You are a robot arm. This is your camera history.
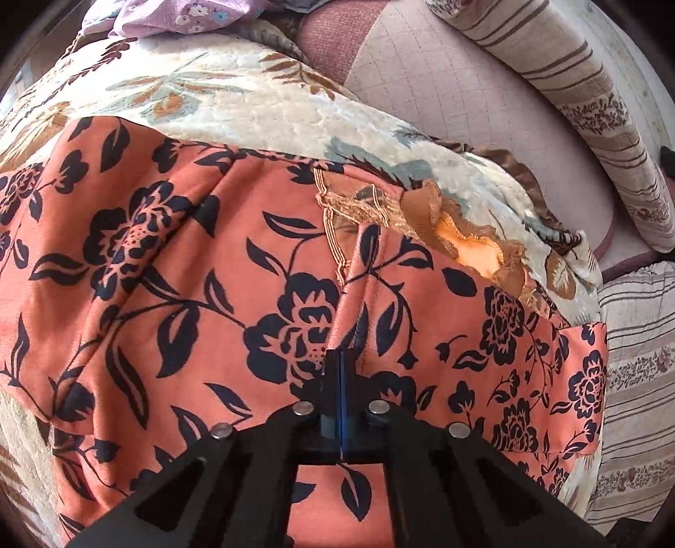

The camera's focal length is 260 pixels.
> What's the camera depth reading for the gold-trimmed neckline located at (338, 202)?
About 16.4 centimeters
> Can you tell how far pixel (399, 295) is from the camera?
About 14.1 centimeters
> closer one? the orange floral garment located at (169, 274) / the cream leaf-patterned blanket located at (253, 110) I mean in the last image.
The orange floral garment
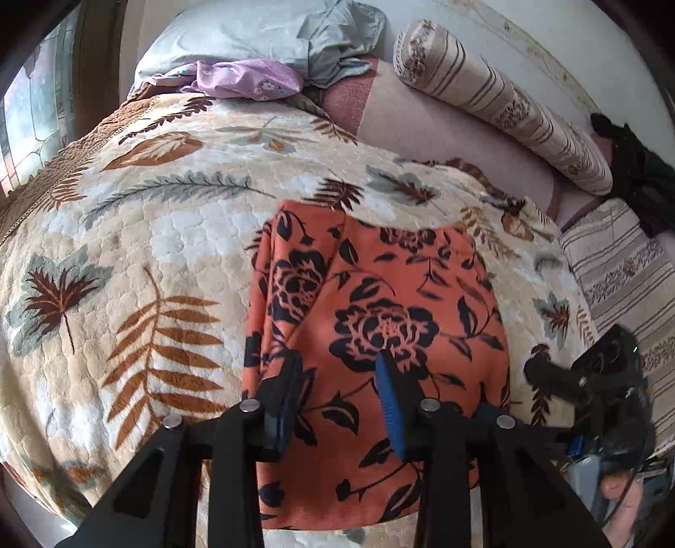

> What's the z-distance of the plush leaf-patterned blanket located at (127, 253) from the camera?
About 19.1 centimeters
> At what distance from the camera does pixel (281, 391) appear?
About 8.6 centimeters
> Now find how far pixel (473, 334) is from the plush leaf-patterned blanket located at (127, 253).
About 33.3 centimeters
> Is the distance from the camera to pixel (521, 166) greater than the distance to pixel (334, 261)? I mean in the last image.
Yes
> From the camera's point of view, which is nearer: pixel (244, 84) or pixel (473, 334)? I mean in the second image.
Pixel (473, 334)
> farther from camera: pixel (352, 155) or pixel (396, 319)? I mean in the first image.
Pixel (352, 155)
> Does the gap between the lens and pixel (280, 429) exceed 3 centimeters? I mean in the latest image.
Yes
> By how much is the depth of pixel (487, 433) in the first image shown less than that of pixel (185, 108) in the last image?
23.1 centimeters
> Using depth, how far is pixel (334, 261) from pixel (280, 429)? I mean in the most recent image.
About 15.4 centimeters
